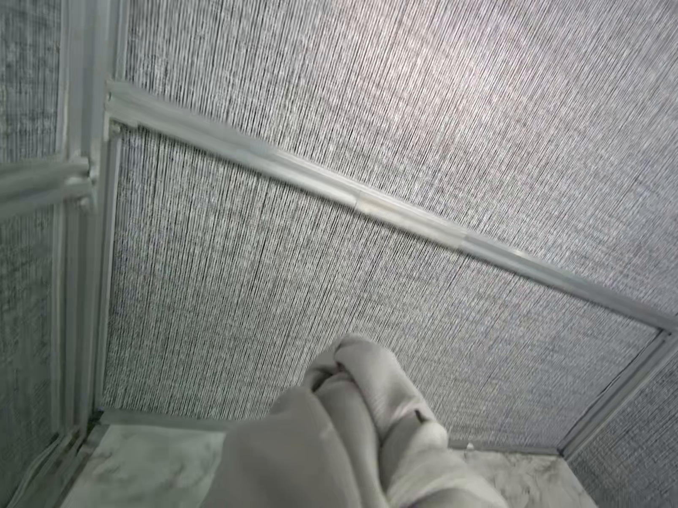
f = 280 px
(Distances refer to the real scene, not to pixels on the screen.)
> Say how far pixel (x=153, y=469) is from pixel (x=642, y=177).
~94.3 cm
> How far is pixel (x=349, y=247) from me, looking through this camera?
~48.2 cm
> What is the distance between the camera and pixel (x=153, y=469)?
~45.8 cm
